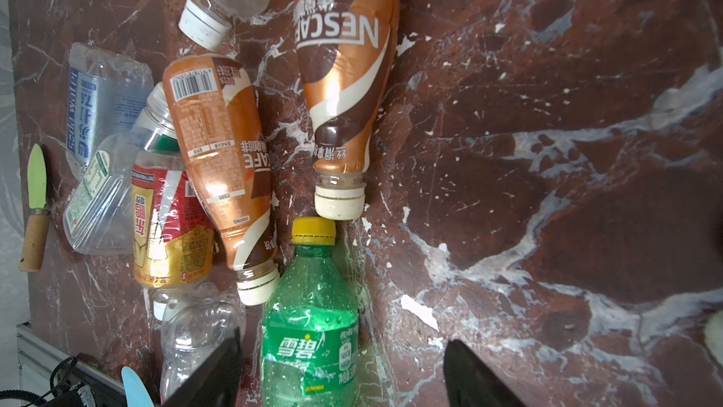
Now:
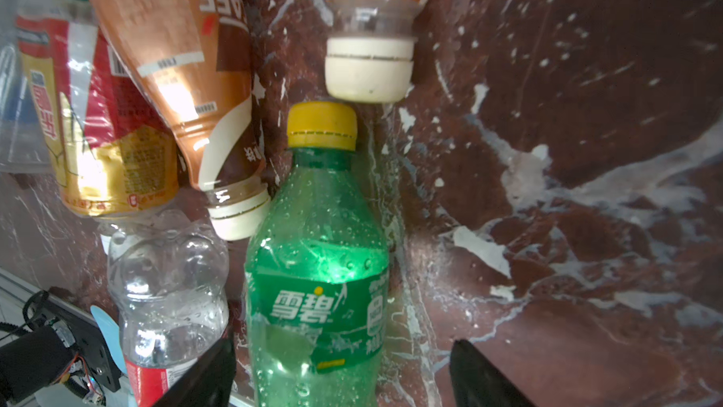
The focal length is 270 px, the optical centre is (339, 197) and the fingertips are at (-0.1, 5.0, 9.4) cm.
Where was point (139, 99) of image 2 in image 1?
[198, 210]
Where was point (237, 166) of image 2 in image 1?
[259, 253]
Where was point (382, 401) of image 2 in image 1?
out of view
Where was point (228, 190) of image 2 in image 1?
[252, 270]
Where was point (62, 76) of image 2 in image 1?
[157, 199]
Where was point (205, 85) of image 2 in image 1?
[244, 207]
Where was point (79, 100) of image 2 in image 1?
[163, 212]
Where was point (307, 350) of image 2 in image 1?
[299, 378]
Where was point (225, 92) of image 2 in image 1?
[255, 209]
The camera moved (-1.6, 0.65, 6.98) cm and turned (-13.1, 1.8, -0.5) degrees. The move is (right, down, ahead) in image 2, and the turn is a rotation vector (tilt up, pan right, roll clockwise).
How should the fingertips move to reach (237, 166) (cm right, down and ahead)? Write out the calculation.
In image 1: (259, 253)
Lens distortion: small, but non-square pixels can throw off triangulation
Depth by eye ≈ 12.8 cm
Right of the camera = (x − centre x) × depth / focal length = (237 − 339) × 12.8 / 270 = -4.8 cm
Down from the camera = (y − centre y) × depth / focal length = (166 − 197) × 12.8 / 270 = -1.5 cm
Offset = (right, down, depth) − fingertips = (-4.8, -1.5, 12.8) − (-0.1, 5.0, 9.4) = (-4.7, -6.5, 3.4) cm
Is that point where the fingertips would close? no
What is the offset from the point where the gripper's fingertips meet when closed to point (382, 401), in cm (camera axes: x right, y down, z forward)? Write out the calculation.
In image 1: out of view, so can't triangulate
Depth by eye ≈ 15.9 cm
Right of the camera ≈ 2.5 cm
Down from the camera ≈ 11.2 cm
Offset = (right, down, depth) − fingertips = (2.5, 11.2, 15.9) − (-0.1, 5.0, 9.4) = (2.6, 6.2, 6.5) cm
Is that point where the fingertips would close? no
